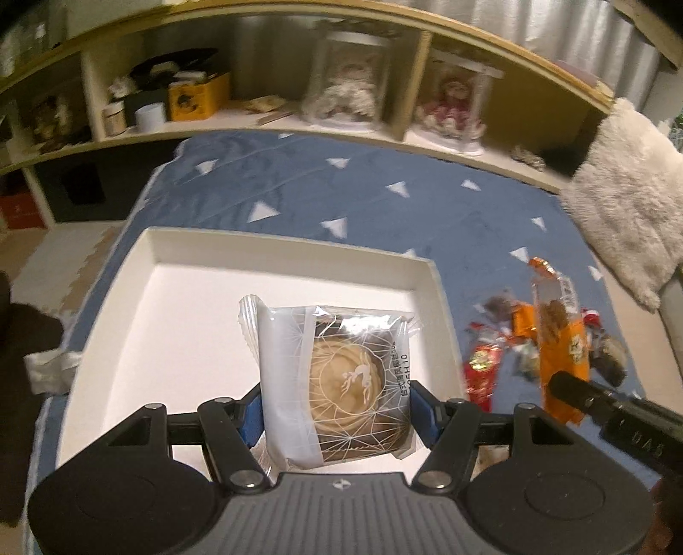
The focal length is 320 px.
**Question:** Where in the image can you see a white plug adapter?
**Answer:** I can't tell, because I don't see any white plug adapter.

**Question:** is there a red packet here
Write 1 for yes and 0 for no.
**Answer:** 1

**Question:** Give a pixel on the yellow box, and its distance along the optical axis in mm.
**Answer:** (194, 96), 517 mm

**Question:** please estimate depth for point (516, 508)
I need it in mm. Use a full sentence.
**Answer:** The z-distance from the camera to point (516, 508) is 46 mm.

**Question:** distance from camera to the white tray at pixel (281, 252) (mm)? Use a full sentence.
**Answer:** In this image, the depth of the white tray at pixel (281, 252) is roughly 322 mm.

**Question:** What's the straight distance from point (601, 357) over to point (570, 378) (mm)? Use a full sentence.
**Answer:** The segment joining point (601, 357) and point (570, 378) has a length of 265 mm.

